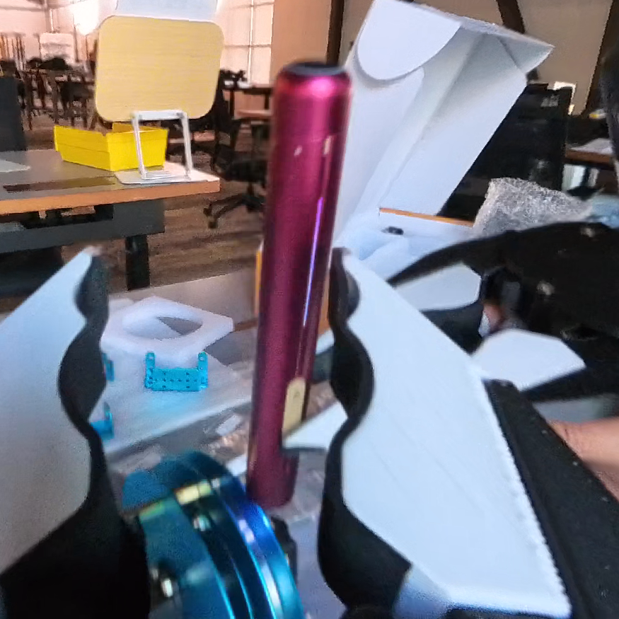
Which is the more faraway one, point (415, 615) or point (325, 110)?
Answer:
point (325, 110)
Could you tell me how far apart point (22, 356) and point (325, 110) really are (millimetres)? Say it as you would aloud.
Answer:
ninety-two millimetres
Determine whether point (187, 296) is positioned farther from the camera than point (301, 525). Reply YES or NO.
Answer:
YES
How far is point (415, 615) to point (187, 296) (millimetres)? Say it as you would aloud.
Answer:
seven hundred one millimetres
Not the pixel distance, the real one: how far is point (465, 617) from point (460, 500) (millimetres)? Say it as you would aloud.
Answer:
fifteen millimetres
